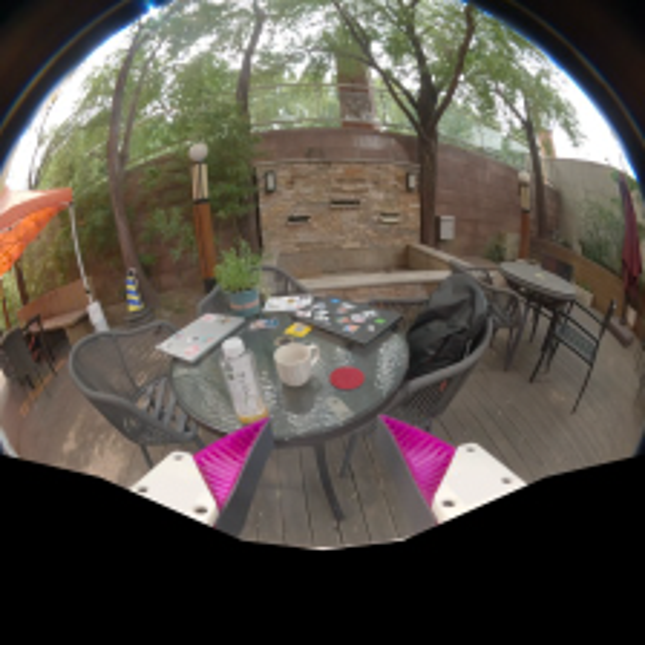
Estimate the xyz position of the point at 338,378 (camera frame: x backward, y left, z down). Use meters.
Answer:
(-0.673, -0.039, 0.157)

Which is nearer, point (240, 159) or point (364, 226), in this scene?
point (240, 159)

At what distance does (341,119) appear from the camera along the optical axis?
2.74 meters

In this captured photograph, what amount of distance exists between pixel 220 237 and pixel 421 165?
3196 millimetres

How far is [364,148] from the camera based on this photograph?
9.825 ft

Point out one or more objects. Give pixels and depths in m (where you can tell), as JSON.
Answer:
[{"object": "orange umbrella", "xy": [30, 226]}, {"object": "round glass patio table", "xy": [292, 410]}, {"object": "stone fireplace wall", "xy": [338, 197], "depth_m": 3.297}]

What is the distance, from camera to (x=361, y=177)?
10.460ft

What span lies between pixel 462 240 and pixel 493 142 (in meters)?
2.31

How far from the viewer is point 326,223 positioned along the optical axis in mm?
3455

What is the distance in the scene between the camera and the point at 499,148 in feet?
9.67

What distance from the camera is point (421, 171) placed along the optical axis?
10.241ft

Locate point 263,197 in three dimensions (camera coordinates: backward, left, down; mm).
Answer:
(-3157, 850, -1736)

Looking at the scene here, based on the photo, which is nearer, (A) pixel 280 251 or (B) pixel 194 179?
(B) pixel 194 179

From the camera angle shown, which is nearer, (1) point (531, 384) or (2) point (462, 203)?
(1) point (531, 384)

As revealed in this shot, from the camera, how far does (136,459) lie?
1017 millimetres

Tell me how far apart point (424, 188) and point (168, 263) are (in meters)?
3.94

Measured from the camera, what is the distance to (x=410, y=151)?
10.005ft

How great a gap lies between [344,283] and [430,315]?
5.165 ft
